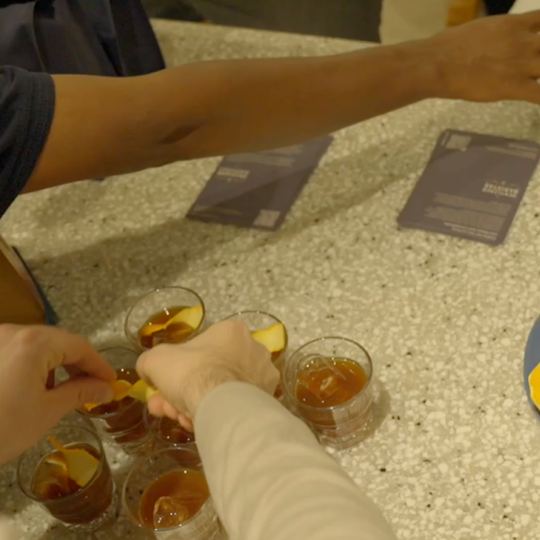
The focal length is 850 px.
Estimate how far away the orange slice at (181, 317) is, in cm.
99.7
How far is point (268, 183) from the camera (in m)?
1.215
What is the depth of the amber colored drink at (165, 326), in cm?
98.8
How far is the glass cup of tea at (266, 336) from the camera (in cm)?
96.1
